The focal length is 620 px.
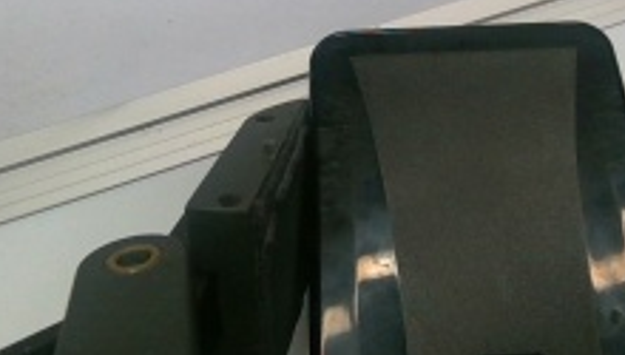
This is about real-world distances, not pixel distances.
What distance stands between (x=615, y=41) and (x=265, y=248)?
9.3cm

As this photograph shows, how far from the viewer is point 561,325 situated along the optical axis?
2.86 inches

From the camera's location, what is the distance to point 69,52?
0.154 meters

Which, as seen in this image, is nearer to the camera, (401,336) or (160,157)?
(401,336)

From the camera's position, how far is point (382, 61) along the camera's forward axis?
94 millimetres

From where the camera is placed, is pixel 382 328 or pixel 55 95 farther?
pixel 55 95

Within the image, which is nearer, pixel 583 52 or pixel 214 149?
pixel 583 52

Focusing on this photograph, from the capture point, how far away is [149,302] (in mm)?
65

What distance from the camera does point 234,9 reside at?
153mm

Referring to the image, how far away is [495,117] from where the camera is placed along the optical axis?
3.44 inches

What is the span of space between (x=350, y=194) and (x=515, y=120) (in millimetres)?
27

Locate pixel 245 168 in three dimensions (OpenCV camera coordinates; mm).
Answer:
(-8, -1, 80)

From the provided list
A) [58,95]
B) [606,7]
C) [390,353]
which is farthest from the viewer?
[58,95]

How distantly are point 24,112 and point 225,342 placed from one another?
0.318 ft

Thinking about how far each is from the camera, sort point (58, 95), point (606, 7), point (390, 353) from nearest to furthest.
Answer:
point (390, 353)
point (606, 7)
point (58, 95)

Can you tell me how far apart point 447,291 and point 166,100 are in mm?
78

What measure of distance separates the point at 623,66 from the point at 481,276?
0.071 meters

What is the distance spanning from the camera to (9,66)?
0.505ft

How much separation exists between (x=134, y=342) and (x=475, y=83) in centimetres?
5.8

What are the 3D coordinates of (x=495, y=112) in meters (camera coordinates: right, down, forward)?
(0.027, -0.010, 0.088)

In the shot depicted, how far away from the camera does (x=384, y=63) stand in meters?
0.094

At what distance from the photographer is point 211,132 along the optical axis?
0.424ft

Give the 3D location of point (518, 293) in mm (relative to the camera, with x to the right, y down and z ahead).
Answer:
(26, 15, 75)
